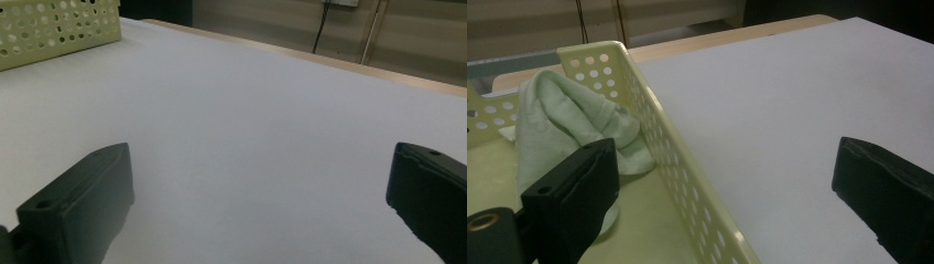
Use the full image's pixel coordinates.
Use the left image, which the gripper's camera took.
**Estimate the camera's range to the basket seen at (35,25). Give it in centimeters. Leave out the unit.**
37.0

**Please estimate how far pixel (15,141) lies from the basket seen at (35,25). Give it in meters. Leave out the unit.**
0.213

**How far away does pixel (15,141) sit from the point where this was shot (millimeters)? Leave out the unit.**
241

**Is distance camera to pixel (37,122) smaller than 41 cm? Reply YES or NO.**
YES.

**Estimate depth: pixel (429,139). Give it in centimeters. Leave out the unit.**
26.0

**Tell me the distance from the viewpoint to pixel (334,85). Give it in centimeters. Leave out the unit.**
35.7

